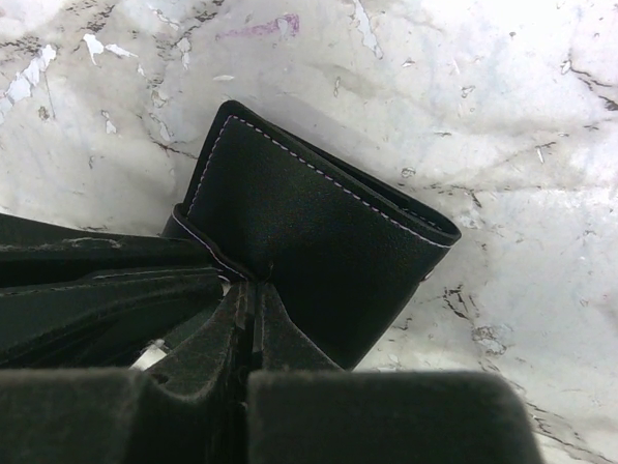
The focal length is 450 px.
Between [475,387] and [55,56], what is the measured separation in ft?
0.564

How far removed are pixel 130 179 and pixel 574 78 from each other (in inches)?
5.60

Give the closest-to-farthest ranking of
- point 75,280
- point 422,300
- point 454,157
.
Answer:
point 75,280, point 454,157, point 422,300

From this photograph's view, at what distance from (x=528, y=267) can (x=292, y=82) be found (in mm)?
89

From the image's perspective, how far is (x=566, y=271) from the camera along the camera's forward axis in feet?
0.441

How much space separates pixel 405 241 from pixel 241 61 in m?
0.072

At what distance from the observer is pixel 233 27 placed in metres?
0.131

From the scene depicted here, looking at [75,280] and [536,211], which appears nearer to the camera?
[75,280]

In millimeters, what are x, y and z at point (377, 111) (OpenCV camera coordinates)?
(19, -34, 130)

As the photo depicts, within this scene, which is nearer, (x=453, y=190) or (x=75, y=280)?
(x=75, y=280)

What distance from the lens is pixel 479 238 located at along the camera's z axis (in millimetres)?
137

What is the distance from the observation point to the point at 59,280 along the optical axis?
0.345ft

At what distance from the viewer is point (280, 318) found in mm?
108

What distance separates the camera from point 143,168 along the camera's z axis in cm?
16.1

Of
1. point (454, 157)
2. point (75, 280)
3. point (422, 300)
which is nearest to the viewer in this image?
point (75, 280)

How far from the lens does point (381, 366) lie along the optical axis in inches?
6.65

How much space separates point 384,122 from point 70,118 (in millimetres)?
115

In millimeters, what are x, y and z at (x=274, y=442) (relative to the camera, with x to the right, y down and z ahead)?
(-2, 14, 30)

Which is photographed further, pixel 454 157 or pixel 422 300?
pixel 422 300

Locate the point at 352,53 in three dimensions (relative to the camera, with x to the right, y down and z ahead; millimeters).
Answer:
(12, -49, 125)

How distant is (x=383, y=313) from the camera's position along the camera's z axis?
5.49 inches

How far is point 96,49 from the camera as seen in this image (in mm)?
146

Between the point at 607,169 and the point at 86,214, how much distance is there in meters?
0.179
